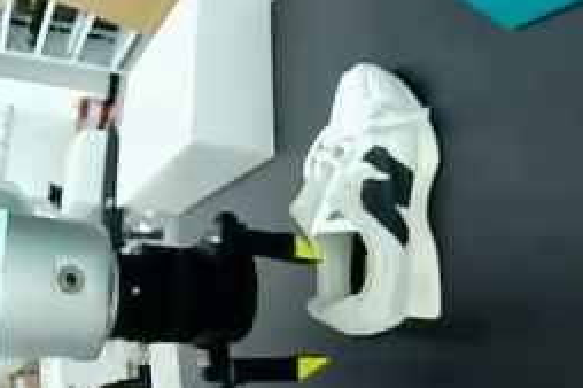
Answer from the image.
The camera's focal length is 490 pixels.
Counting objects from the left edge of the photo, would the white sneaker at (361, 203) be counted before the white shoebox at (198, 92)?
no
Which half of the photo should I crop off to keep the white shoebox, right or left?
right
